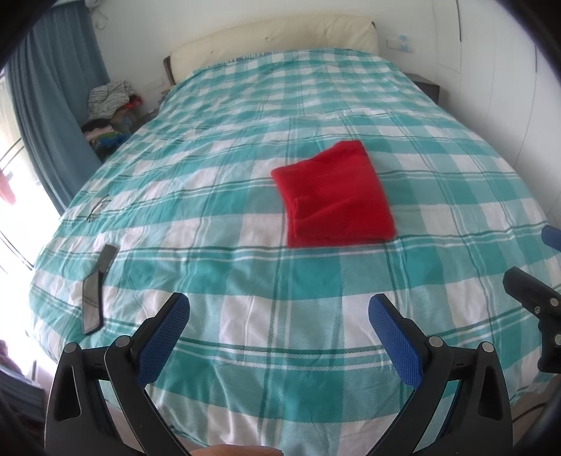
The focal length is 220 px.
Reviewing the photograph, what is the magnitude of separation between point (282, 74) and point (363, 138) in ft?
3.075

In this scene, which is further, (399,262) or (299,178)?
(299,178)

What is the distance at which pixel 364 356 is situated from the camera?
22.2 cm

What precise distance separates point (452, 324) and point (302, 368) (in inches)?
8.71

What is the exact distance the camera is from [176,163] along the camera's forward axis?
1.996ft

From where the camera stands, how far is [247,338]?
0.268m

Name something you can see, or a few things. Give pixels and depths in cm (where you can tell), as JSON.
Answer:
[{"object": "narrow dark mirror-like strip", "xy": [94, 296]}, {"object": "folded red fleece garment", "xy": [335, 195], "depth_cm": 36.7}, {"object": "teal-and-white checked bed cover", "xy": [245, 140], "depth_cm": 61.0}]

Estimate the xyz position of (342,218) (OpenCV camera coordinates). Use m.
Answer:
(0.099, -0.022, 0.324)

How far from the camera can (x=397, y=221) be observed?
0.349 metres

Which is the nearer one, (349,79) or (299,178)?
(299,178)

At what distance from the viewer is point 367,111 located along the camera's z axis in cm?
64.5

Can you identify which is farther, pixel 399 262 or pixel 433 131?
pixel 433 131

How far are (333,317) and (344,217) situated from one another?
0.150 metres

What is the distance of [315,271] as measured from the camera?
319 millimetres

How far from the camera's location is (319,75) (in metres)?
1.013

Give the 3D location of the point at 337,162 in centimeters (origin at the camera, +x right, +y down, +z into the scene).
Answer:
(13.1, -15.4, 44.8)

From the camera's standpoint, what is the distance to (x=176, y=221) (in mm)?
444

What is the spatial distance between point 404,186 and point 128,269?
619 mm
